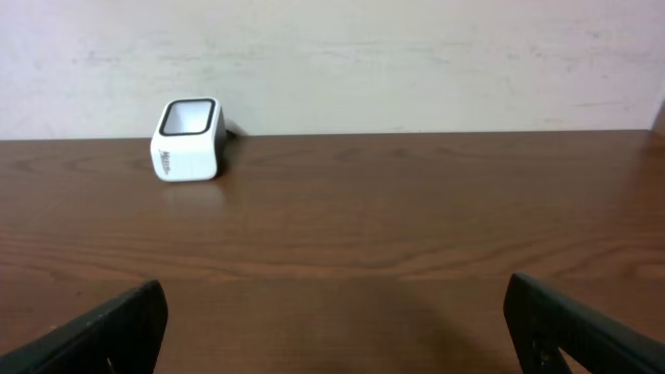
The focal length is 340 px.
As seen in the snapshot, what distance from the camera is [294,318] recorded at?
0.282 metres

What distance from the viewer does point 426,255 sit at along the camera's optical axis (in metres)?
0.342

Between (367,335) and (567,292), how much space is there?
0.611 feet

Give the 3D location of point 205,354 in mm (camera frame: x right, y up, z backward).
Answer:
(-95, -129, -256)

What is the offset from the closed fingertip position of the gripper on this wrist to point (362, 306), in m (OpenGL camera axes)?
(0.028, -0.070, -0.196)

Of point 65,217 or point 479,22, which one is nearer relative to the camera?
point 65,217

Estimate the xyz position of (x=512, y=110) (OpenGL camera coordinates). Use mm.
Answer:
(316, 129, -578)

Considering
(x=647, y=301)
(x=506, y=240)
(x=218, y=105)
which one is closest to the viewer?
(x=647, y=301)

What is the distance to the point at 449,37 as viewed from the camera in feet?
1.708

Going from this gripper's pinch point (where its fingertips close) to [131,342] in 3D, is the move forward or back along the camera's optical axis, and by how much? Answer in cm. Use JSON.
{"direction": "back", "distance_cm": 1.8}

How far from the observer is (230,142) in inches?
23.18

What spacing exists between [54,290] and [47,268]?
0.039m

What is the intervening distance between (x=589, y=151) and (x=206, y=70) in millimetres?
629

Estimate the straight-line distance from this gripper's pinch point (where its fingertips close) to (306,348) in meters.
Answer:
0.188

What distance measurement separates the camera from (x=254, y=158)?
21.09 inches

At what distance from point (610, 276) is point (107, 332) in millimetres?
395

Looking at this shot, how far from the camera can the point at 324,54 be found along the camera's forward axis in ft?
1.763

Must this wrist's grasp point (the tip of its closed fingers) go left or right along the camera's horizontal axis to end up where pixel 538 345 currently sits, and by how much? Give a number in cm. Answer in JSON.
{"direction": "right", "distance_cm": 5.3}

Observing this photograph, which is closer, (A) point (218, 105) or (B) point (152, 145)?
(B) point (152, 145)

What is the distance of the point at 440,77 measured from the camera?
1.809 feet

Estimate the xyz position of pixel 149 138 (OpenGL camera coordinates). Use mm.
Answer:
(-331, 86, -615)

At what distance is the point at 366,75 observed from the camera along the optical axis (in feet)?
1.812

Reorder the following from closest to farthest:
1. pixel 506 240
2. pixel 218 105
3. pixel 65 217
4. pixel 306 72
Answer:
pixel 506 240, pixel 65 217, pixel 218 105, pixel 306 72

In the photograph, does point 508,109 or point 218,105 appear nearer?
point 218,105

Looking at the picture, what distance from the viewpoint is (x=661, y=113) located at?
1.884 ft

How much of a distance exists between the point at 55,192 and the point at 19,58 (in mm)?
265

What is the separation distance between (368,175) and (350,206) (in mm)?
81
